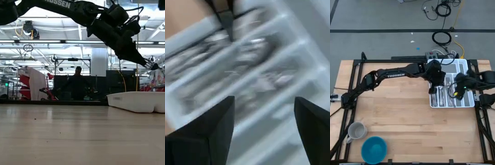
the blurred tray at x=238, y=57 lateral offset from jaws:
30 millimetres left
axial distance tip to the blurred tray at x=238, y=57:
188 millimetres
